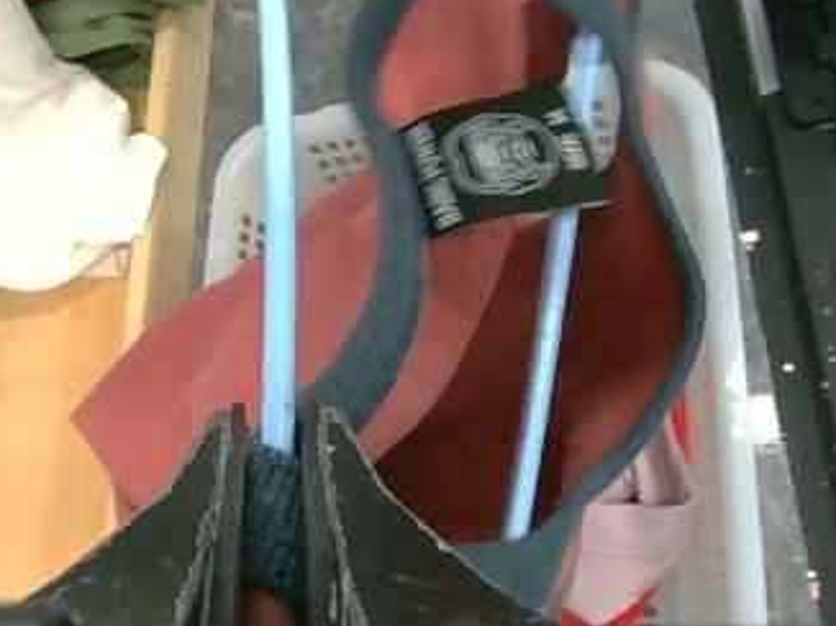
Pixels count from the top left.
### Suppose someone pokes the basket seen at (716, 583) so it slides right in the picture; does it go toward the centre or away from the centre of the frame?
Away from the centre

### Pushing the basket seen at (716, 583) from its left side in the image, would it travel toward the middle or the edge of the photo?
The edge

